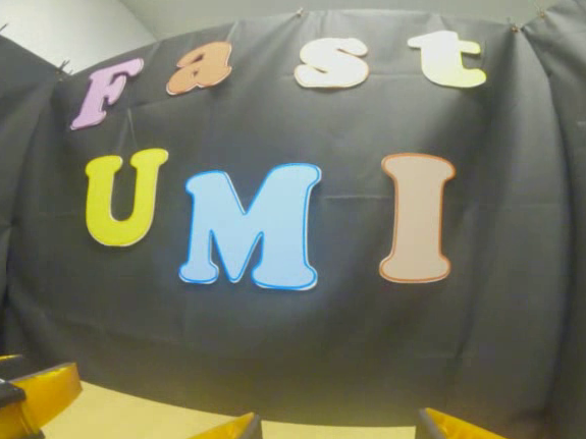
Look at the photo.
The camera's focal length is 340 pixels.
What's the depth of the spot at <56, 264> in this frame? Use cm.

88.4 cm.

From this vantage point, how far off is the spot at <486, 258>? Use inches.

23.4 in.

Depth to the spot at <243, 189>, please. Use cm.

77.8 cm.

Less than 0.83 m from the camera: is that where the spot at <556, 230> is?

Yes.

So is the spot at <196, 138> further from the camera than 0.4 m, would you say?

Yes.

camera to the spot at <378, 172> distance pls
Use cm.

69.8 cm.

